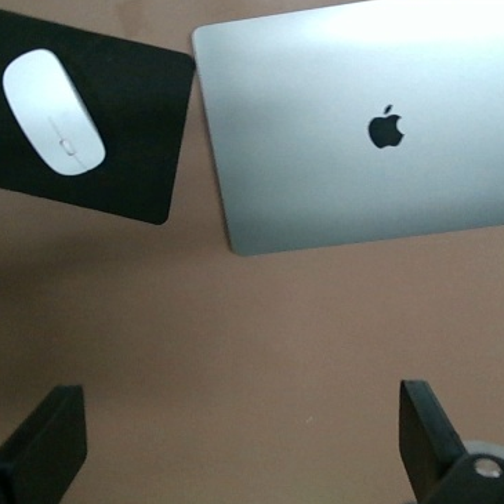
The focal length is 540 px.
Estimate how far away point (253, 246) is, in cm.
50.9
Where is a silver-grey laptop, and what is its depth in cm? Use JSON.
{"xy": [387, 118], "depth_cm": 46.7}
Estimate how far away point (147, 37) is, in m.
0.459
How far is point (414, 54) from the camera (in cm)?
45.1
